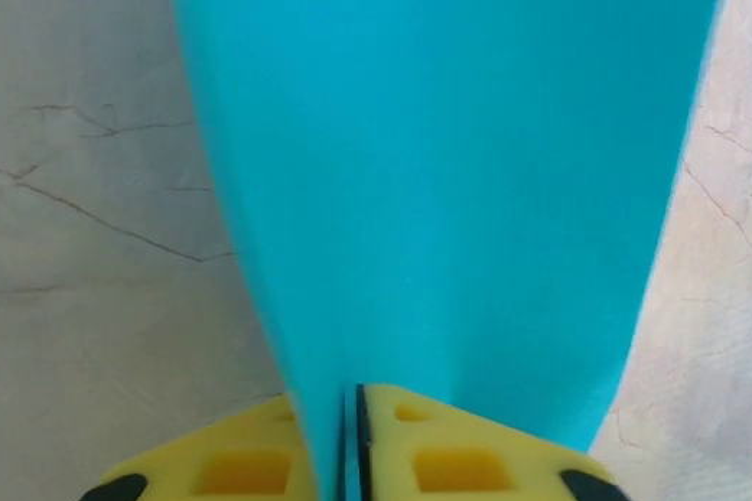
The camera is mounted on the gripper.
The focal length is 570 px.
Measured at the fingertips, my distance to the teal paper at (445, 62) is 71 mm.
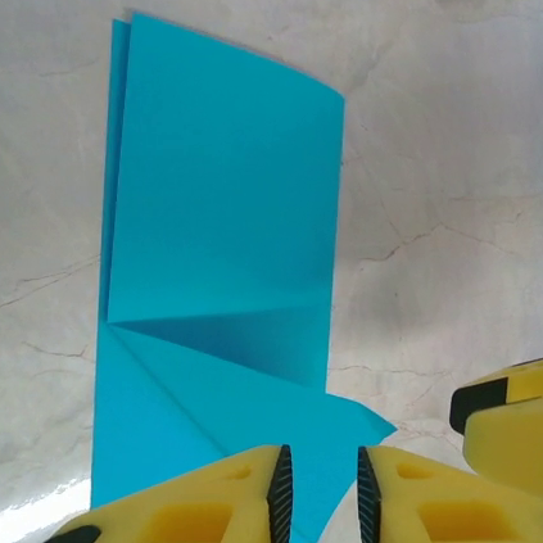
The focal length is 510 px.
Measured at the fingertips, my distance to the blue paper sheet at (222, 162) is 121 mm.
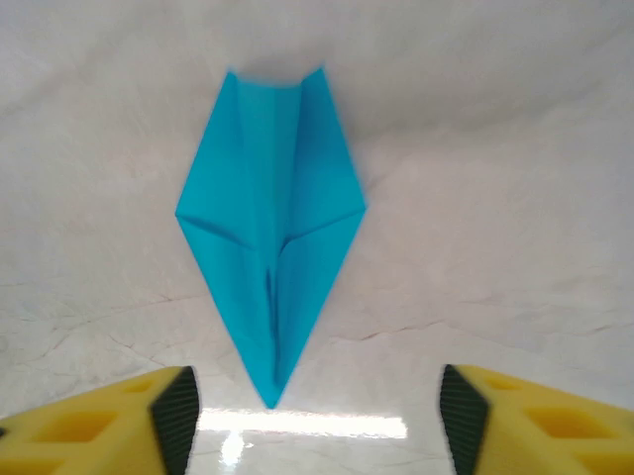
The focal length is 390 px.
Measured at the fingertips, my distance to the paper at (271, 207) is 156 mm.
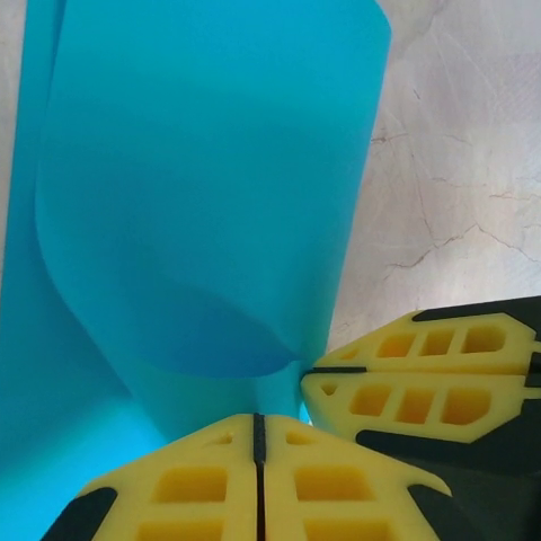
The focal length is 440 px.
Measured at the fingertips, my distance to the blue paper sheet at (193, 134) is 68 mm.
